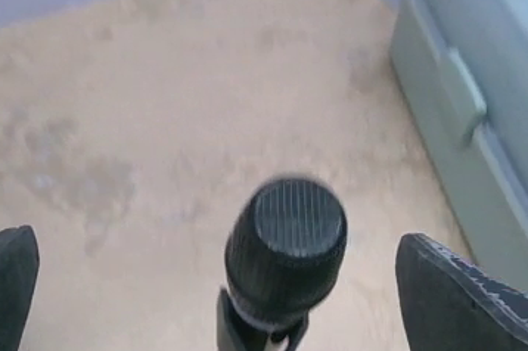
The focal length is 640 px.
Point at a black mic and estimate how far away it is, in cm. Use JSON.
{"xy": [288, 236], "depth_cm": 22.0}
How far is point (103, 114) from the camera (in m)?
0.693
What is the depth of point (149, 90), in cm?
73.2
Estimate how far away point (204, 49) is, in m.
0.798
